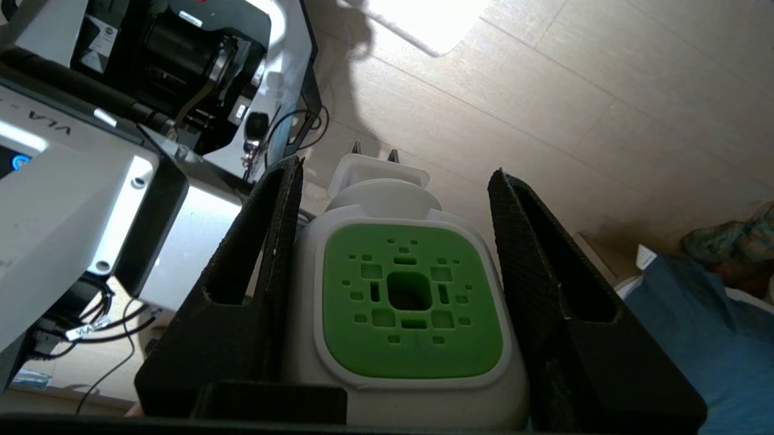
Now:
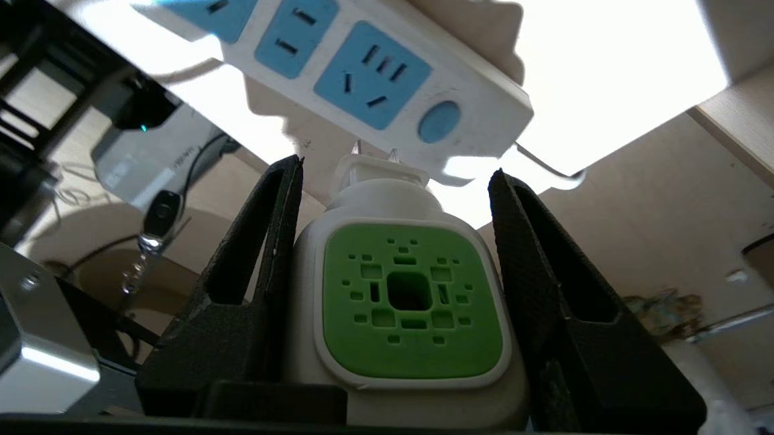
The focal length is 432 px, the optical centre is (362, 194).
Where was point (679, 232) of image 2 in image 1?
[753, 135]
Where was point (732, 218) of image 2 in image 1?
out of view
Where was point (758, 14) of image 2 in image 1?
out of view
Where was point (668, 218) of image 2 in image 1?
[734, 124]
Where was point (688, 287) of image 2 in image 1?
out of view
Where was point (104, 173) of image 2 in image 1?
hidden
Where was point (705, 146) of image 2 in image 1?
[743, 37]
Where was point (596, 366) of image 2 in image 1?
on the gripper
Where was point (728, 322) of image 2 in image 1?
out of view
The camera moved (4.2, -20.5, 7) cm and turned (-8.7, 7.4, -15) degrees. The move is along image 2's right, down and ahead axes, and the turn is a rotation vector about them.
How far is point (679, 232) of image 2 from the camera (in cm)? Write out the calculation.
Same point in image 1: (753, 135)
Lens distortion: small
With the camera's turn undone = (753, 135) rotated by (8.7, -7.4, 15) degrees = (676, 165)
Shift in y = 165 - 232 = -67 px
Pixels from centre = 165 - 194 = -29 px
Depth = (focal length * move down - pixels from centre * move ahead) / shift = (432 * (-20.5) - (-29) * 7) / (-67) = (-8856 - (-203)) / (-67) = -8653 / (-67) = 129.1 cm
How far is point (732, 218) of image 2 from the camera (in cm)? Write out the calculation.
Same point in image 1: out of view, so can't triangulate
Depth by eye ~ 127.4 cm
